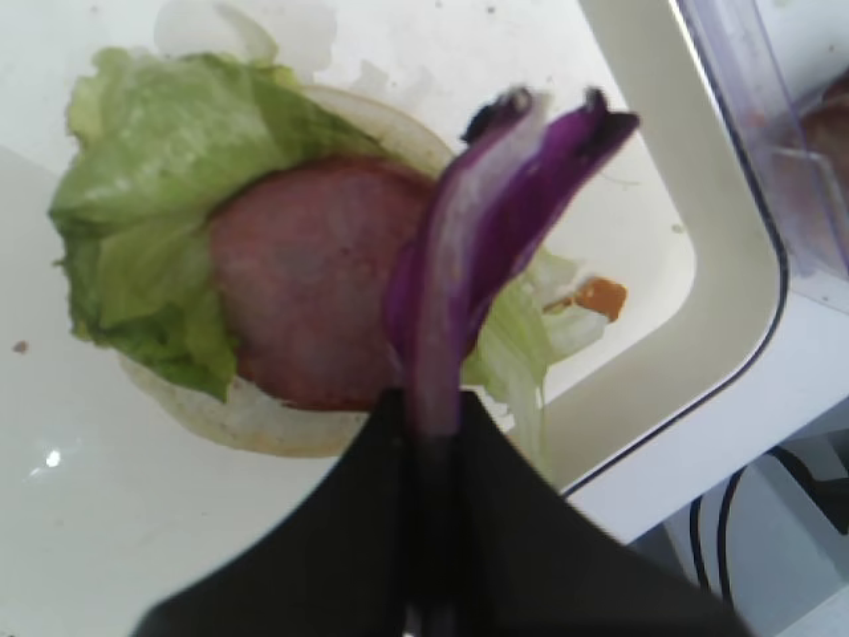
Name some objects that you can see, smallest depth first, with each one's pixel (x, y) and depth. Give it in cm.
1. green lettuce leaf: [163, 143], 11.5 cm
2. pink ham slice: [304, 259], 13.8 cm
3. green lettuce leaf: [519, 341], 15.4 cm
4. round bread slice: [251, 420], 16.4 cm
5. clear plastic container: [770, 65], 17.2 cm
6. white plastic tray: [109, 507], 17.8 cm
7. orange food crumb: [605, 296], 18.5 cm

